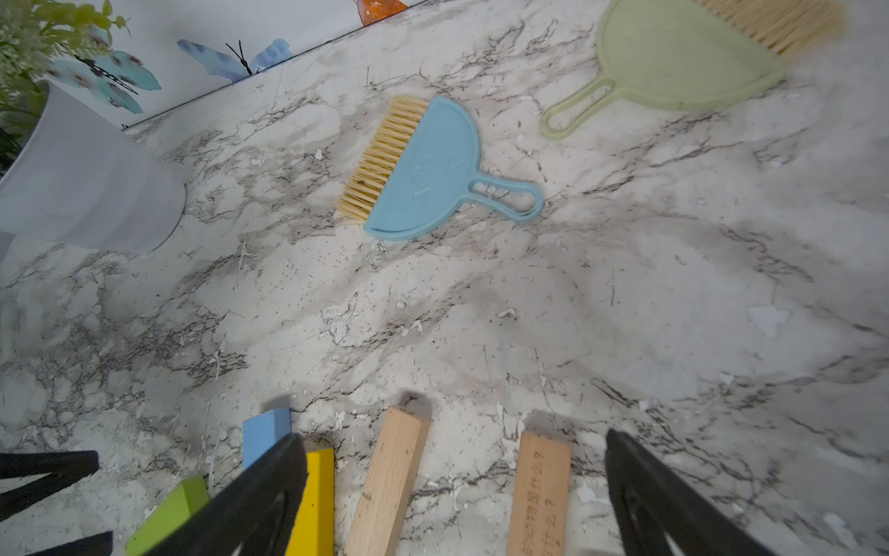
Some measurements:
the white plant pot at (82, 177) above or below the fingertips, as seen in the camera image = above
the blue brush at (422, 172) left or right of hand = left
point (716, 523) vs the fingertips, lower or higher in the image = lower
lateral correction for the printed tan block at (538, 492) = right
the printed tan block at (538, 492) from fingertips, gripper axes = right 4 cm, down 7 cm, forward 3 cm
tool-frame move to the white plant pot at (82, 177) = left 30 cm, up 4 cm, forward 20 cm
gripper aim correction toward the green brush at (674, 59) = right 15 cm, up 12 cm
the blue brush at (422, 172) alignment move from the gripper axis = left 2 cm, up 5 cm
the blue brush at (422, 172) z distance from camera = 24 cm
